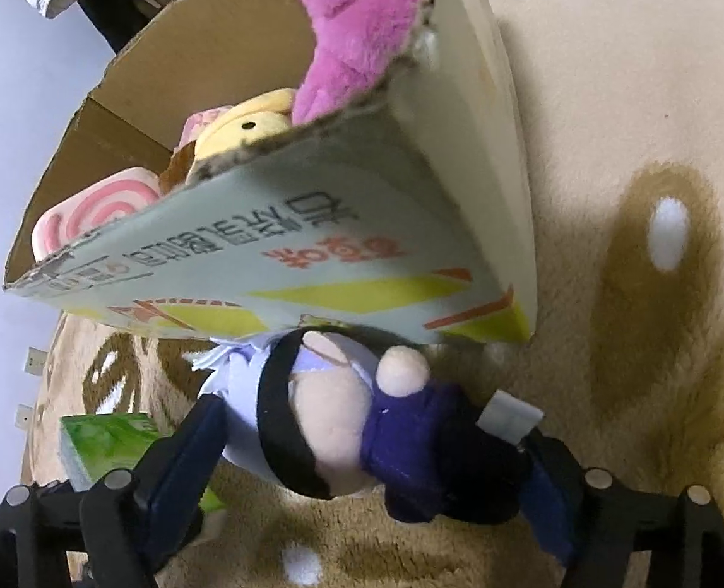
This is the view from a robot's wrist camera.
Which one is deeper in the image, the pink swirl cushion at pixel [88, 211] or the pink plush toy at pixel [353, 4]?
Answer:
the pink swirl cushion
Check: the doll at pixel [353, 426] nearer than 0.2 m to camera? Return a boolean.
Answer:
true
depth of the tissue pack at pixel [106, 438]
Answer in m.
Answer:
0.14 m
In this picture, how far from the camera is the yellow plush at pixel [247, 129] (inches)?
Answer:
6 in
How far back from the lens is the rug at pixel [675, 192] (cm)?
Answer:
11 cm
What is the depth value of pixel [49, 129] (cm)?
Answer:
81 cm
